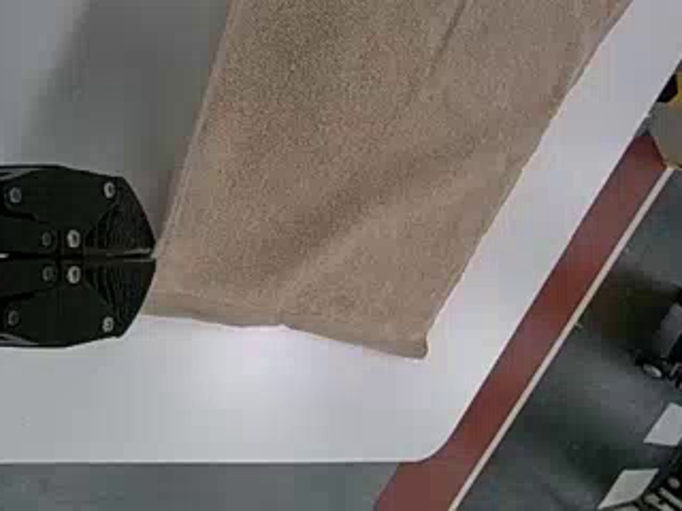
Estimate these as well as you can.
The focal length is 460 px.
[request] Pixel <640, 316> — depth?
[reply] About 3.550 m.
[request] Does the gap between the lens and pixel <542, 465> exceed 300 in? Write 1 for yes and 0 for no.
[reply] 0
